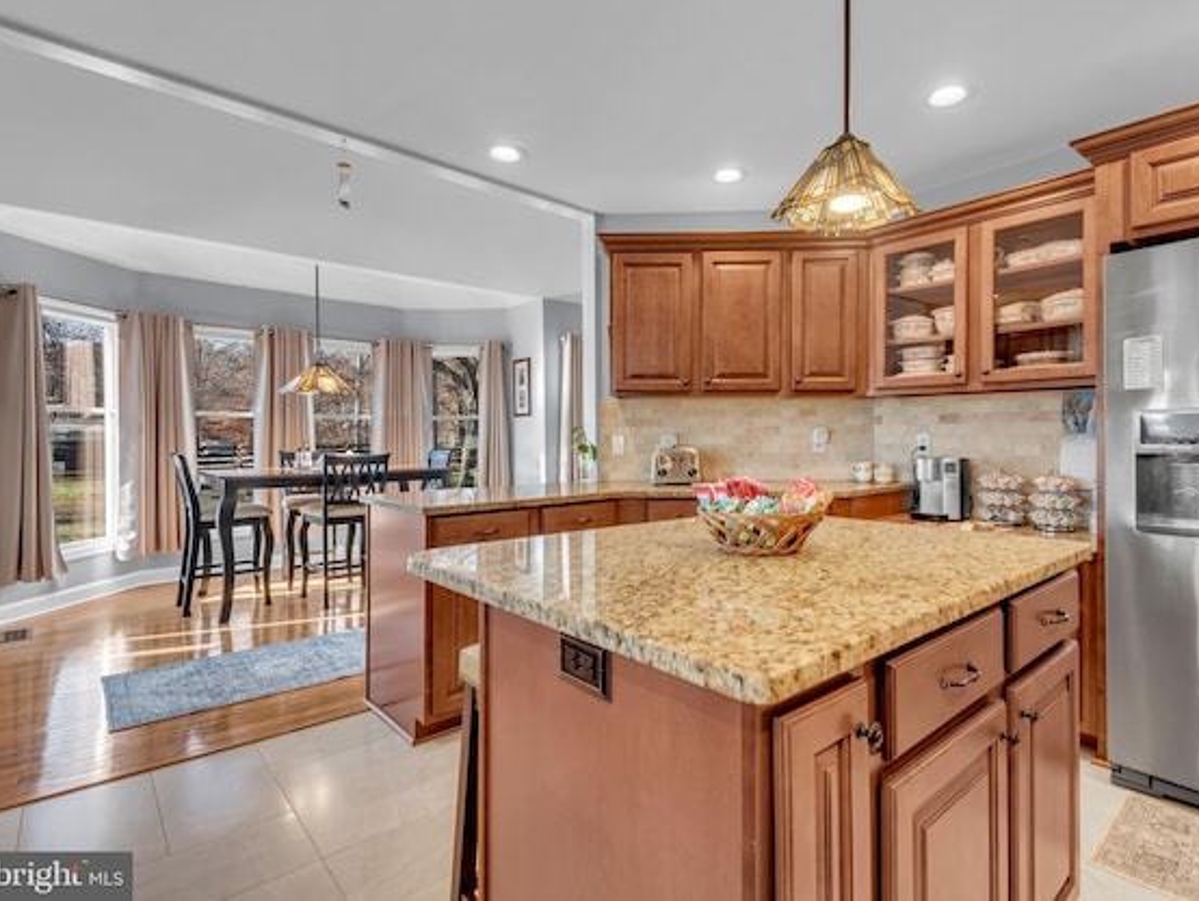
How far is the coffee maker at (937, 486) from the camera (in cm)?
317.2
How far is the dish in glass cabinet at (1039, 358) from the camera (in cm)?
277.7
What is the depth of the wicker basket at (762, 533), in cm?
139.6
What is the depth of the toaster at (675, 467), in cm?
360.9
